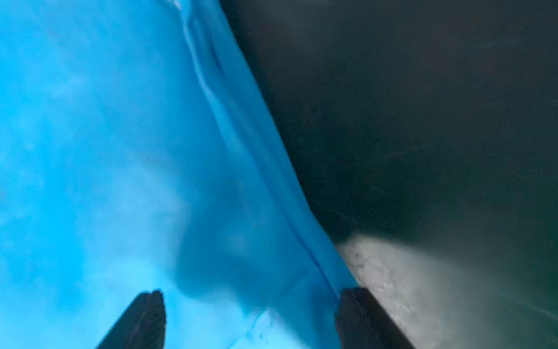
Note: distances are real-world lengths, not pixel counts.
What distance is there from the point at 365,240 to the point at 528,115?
0.185 ft

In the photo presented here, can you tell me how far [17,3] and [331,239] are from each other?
118 mm

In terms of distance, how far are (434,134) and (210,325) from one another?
9.1 centimetres

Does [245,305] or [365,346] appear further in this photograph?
[245,305]

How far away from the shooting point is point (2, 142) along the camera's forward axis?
0.106m

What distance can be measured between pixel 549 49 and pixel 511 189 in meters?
0.036

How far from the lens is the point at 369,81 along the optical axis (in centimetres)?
10.9

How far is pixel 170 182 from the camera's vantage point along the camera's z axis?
0.364ft

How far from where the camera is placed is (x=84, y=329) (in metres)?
0.127

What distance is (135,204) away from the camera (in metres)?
0.113

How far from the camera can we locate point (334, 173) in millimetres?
119

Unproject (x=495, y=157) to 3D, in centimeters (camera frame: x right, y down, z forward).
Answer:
(6.0, -0.5, 10.9)

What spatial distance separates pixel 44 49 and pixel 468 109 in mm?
124

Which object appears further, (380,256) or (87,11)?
(380,256)

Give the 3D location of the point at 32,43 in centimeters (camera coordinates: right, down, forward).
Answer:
(-7.3, -3.6, 9.4)

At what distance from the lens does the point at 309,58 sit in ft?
0.361

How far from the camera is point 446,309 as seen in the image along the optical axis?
0.124m

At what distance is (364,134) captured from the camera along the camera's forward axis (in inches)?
4.46

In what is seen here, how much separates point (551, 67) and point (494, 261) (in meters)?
0.053

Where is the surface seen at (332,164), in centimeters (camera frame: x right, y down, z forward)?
(1.6, -0.4, 11.8)
